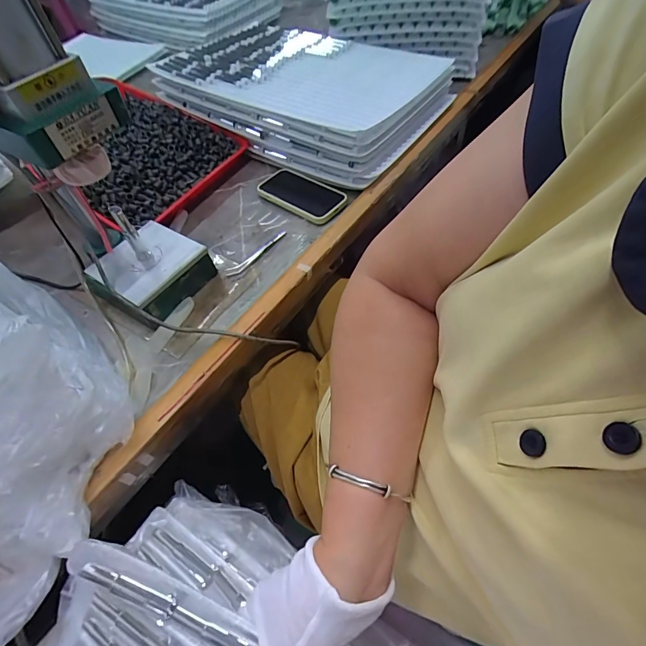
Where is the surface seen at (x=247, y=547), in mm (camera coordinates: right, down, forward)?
(-82, 244, 417)

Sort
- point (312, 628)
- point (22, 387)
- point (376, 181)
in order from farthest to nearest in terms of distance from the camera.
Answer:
point (376, 181) > point (22, 387) > point (312, 628)

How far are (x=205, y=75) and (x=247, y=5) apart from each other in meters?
0.555

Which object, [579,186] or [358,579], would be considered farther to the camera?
[358,579]

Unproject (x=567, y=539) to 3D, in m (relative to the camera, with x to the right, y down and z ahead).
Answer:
(0.102, 0.091, 0.161)

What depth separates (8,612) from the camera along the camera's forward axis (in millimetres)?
301

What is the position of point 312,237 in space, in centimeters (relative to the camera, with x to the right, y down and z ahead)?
(-1.7, -13.3, 59.7)

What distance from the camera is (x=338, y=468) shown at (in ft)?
0.878

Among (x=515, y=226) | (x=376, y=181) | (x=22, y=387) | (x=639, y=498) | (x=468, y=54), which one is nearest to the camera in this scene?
(x=639, y=498)

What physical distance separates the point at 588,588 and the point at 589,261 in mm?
129

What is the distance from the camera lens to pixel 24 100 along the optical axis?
0.319 meters

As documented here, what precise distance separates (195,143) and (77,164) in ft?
1.162

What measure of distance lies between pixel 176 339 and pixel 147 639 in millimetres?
308

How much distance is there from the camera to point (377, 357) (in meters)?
0.273

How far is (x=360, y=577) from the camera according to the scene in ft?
0.791

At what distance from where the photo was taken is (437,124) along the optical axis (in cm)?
71.8

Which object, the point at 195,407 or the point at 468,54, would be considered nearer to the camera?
the point at 195,407

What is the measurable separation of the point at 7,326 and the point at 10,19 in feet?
0.789

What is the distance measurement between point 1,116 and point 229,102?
415 mm

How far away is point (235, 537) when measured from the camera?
420mm

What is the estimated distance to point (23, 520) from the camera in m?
0.313

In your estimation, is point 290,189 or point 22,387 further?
point 290,189

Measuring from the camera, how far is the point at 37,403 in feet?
1.028
